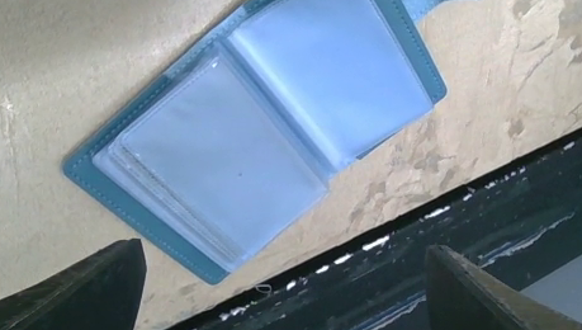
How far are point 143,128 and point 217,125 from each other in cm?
3.0

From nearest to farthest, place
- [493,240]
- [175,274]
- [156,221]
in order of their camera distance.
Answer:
[156,221] < [175,274] < [493,240]

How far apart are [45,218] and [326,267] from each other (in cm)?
15.4

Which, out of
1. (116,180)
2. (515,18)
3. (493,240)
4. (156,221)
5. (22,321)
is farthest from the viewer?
(493,240)

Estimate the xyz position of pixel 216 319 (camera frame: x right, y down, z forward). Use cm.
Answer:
(-4.0, 8.3, 29.7)

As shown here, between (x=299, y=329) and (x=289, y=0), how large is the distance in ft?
0.646

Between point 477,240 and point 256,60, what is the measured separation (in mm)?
218

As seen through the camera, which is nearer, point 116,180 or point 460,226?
point 116,180

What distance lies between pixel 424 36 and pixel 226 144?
12.0 cm

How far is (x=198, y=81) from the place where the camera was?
22.2cm

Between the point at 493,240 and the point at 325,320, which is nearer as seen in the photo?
the point at 325,320

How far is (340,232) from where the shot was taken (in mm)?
314

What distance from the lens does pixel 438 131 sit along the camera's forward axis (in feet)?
1.025

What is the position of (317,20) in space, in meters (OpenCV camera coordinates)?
(0.011, -0.060, 0.227)

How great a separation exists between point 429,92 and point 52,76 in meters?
0.174

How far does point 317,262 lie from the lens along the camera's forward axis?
315 mm

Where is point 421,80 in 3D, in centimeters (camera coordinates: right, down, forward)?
(6.6, -4.2, 27.0)

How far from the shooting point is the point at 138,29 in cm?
21.6

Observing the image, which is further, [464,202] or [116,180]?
[464,202]

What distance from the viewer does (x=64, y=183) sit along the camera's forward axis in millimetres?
230

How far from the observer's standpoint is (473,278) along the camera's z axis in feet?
0.363

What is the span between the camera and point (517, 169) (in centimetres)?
35.7

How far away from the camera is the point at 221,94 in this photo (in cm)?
22.8
